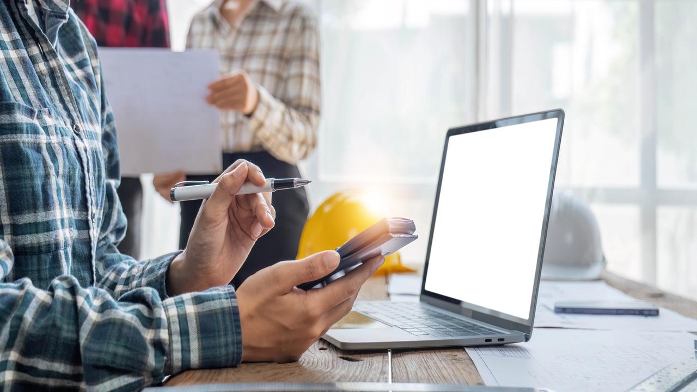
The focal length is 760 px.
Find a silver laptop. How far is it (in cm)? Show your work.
Pixel: (476, 243)
Endpoints: (417, 345), (551, 111)
Size in pixels = sqrt((551 - 417)^2 + (345 - 111)^2) = 270 px
True size: about 27.5 cm
Distance from the camera = focal length * true size / size in pixels = 760 * 27.5 / 270 = 77.4 cm
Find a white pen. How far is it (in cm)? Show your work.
Pixel: (246, 188)
Endpoints: (169, 193), (310, 181)
Size in pixels = sqrt((310 - 169)^2 + (193 - 181)^2) = 142 px
True size: about 13.8 cm
Distance from the camera = focal length * true size / size in pixels = 760 * 13.8 / 142 = 73.9 cm
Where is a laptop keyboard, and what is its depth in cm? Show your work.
Pixel: (422, 319)
Endpoints: (356, 305), (500, 334)
Size in pixels = sqrt((500 - 356)^2 + (334 - 305)^2) = 147 px
True size: about 15.2 cm
Distance from the camera = focal length * true size / size in pixels = 760 * 15.2 / 147 = 78.6 cm
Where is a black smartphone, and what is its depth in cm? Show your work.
Pixel: (368, 247)
Endpoints: (299, 287), (412, 220)
Size in pixels = sqrt((412 - 299)^2 + (287 - 220)^2) = 131 px
True size: about 11.1 cm
Distance from the camera = focal length * true size / size in pixels = 760 * 11.1 / 131 = 64.4 cm
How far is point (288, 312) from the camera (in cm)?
62.4
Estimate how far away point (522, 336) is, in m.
0.706
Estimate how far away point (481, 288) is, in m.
0.776
